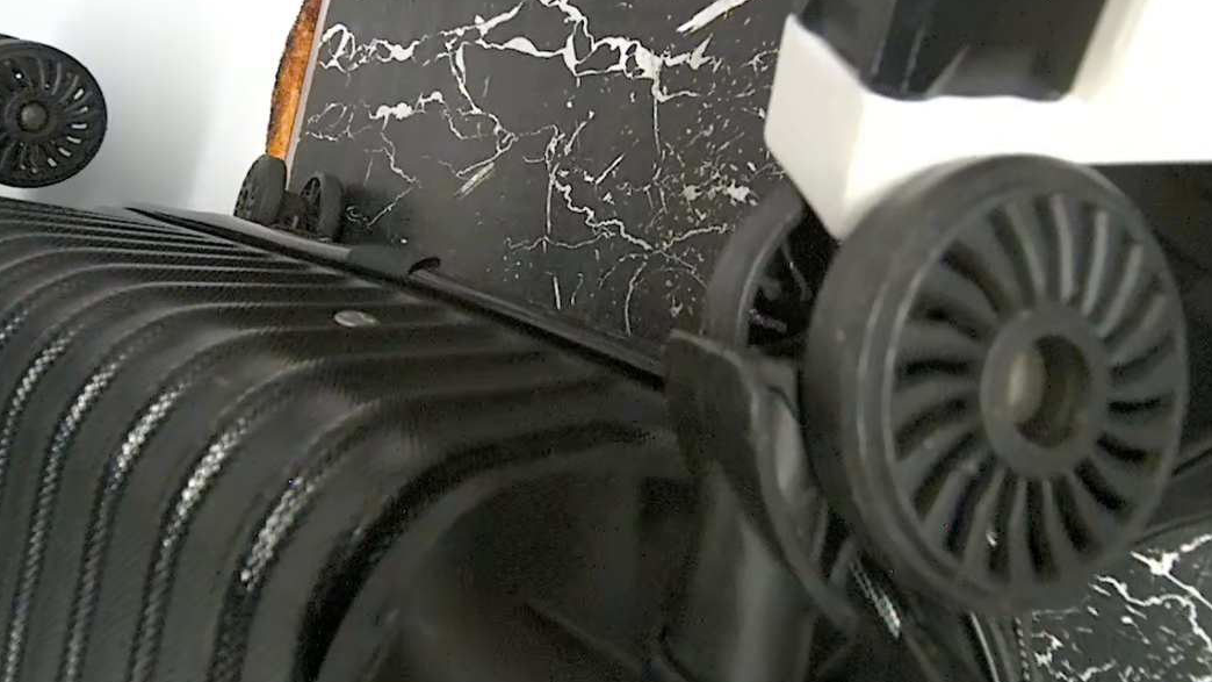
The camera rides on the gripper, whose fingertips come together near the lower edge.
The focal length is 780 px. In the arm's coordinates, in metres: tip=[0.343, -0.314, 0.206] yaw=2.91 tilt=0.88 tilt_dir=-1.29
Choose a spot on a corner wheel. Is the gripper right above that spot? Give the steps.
Corner wheel: at (1010, 379)
Spot straight below the gripper: (963, 535)
Gap right in the picture ≈ 0.043 m
Gap up in the picture ≈ 0.031 m
Picture right, in the arm's axes = (cos(yaw), sin(yaw)) = (cos(2.91), sin(2.91)) = (-0.973, 0.230)
Picture up, in the arm's axes = (-sin(yaw), cos(yaw)) = (-0.230, -0.973)
Move = gap right × picture right + gap up × picture up = 0.043 × (-0.973, 0.230) + 0.031 × (-0.230, -0.973) = (-0.049, -0.020) m
New position = tip + move = (0.343, -0.314) + (-0.049, -0.020) = (0.294, -0.334) m
Length of the move = √((-0.049)² + (-0.020)²) = 0.053 m
Lined up (within 0.02 m)? 0.053 ≥ 0.02, so no
